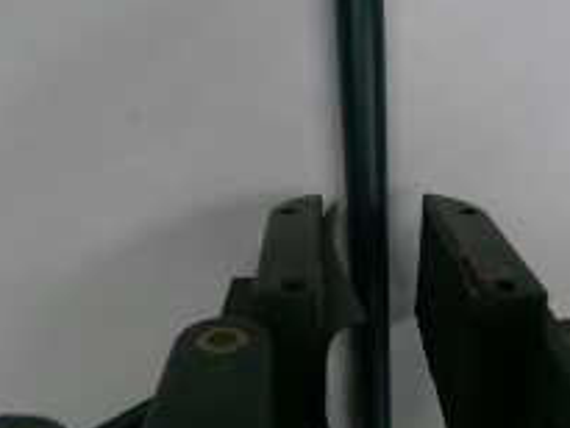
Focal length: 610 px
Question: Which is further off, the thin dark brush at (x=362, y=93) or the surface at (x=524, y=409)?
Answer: The thin dark brush at (x=362, y=93) is the farther one.

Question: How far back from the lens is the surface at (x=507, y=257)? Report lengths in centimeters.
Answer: About 7.6 centimeters from the camera.

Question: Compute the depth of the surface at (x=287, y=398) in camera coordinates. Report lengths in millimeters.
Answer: Depth: 73 millimeters.

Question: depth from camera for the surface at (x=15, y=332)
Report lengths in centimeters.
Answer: Around 11.1 centimeters.

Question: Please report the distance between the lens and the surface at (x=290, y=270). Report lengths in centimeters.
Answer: Roughly 7.6 centimeters.

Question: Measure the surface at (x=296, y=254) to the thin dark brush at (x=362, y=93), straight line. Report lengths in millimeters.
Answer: 37 millimeters

